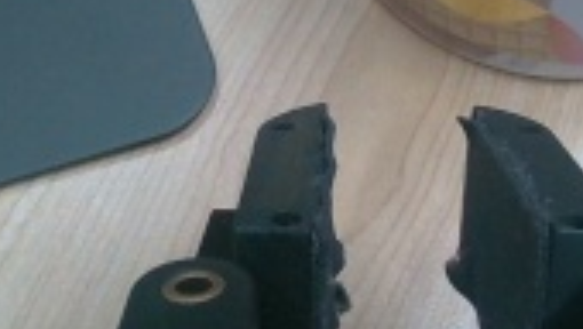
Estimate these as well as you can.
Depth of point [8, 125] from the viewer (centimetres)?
around 15.6 cm
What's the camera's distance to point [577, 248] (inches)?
around 2.9 in
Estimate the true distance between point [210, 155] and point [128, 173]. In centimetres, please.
around 1.7 cm
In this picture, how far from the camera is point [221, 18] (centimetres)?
around 17.0 cm
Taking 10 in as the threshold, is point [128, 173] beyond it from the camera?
no
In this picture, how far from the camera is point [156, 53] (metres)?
around 0.164 m
